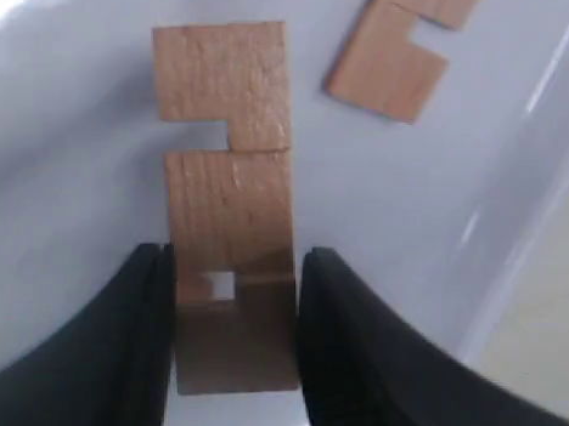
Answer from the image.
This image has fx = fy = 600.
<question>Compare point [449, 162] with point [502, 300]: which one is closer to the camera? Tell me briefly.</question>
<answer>Point [449, 162] is closer.</answer>
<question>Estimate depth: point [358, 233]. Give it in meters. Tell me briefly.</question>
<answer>0.167 m.</answer>
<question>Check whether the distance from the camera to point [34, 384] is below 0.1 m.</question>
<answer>Yes.</answer>
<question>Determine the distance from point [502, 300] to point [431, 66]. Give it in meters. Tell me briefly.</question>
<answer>Best guess: 0.079 m.</answer>
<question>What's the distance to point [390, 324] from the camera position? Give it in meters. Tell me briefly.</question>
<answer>Depth: 0.089 m.</answer>
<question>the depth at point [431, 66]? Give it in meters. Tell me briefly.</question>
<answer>I'd estimate 0.149 m.</answer>
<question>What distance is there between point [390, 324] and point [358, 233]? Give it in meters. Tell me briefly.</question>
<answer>0.079 m</answer>
